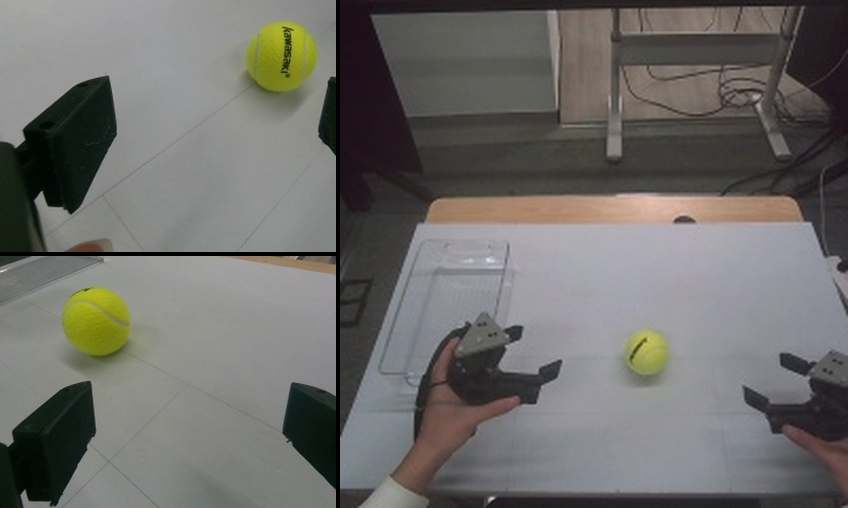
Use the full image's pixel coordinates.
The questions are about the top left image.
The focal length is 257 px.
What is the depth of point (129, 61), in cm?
26.5
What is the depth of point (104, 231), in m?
0.167
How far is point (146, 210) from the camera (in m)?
0.178
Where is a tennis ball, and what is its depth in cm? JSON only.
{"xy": [281, 56], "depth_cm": 22.0}
